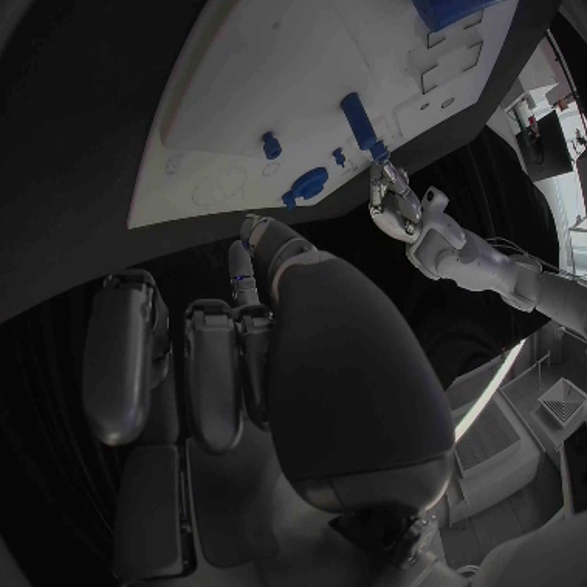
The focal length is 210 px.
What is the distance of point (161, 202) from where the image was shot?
16.7 centimetres

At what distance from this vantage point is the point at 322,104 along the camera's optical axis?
13.4 cm

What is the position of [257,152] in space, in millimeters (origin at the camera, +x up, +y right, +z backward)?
(94, -30, -156)

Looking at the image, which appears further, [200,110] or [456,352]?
[456,352]

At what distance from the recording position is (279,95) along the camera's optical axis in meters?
0.109

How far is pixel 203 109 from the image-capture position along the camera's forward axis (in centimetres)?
9.1

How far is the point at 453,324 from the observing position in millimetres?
970

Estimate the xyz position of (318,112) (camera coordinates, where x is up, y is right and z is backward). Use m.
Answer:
(0.116, 0.020, -0.140)

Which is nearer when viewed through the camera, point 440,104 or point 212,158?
point 212,158

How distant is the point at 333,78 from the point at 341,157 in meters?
0.147

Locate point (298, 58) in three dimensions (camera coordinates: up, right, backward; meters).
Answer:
(0.105, 0.003, -0.087)

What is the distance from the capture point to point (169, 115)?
8.9 centimetres

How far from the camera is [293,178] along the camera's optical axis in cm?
27.8

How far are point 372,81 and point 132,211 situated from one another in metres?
0.226

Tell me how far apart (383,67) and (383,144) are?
0.139m

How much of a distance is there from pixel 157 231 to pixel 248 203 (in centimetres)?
12.9

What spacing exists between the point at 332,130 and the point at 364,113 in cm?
4.5

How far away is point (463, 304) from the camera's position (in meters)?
0.955

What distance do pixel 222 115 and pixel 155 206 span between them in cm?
11.4

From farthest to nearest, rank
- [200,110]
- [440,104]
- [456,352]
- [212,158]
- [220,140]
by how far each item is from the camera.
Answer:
[456,352]
[440,104]
[212,158]
[220,140]
[200,110]

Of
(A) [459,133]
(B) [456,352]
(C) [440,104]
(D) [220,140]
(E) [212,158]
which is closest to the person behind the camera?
(D) [220,140]

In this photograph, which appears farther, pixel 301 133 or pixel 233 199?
pixel 233 199

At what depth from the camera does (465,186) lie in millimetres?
1022
